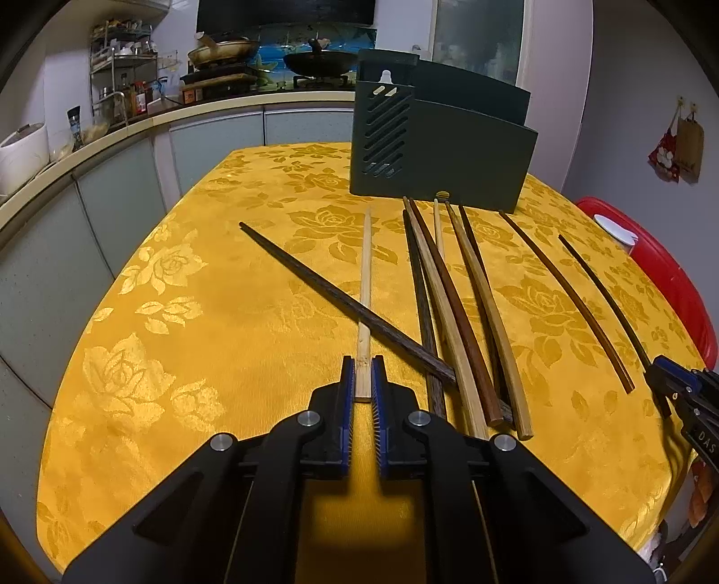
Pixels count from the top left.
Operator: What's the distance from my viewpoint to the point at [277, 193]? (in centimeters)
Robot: about 28.6cm
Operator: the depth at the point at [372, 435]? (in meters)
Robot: about 0.108m
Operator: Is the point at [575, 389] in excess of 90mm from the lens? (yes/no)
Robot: yes
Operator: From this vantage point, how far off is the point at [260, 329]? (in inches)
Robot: about 5.8in
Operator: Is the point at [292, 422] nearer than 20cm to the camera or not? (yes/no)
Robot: yes
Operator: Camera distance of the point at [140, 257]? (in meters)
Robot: about 0.190m
